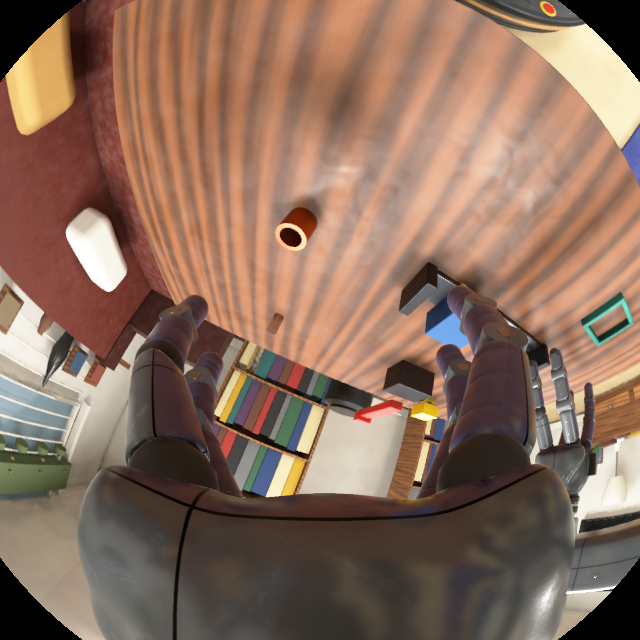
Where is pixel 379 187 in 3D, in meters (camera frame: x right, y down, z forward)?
(0.055, -0.123, 0.195)

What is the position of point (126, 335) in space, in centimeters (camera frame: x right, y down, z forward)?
(-142.8, 11.4, 136.9)

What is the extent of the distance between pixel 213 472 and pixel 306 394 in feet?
7.12

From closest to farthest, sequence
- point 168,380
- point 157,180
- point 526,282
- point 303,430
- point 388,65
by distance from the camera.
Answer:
point 168,380 → point 388,65 → point 526,282 → point 157,180 → point 303,430

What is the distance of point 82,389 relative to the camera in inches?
52.47

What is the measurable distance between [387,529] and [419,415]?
59.0 cm

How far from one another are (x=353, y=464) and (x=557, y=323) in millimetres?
2894

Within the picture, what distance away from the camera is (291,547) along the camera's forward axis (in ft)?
0.06

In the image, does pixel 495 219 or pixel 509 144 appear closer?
pixel 509 144

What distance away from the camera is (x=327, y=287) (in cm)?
33.9

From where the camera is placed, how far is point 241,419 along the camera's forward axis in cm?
183.2

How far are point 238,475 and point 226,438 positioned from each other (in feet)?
1.09

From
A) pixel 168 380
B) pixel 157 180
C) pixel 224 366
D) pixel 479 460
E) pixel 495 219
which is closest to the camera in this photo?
pixel 479 460

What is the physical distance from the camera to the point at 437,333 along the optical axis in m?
0.26

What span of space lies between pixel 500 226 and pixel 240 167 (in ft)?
0.90

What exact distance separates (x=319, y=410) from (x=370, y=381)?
63.76 inches

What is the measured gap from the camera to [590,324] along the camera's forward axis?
0.574 ft

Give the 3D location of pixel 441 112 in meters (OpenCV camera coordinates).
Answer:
(0.093, -0.159, 0.118)

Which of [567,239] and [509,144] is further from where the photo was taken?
[567,239]

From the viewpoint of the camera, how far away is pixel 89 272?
2.366 feet

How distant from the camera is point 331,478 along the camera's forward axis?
2.39 metres

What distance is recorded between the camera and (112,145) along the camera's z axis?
0.49 m
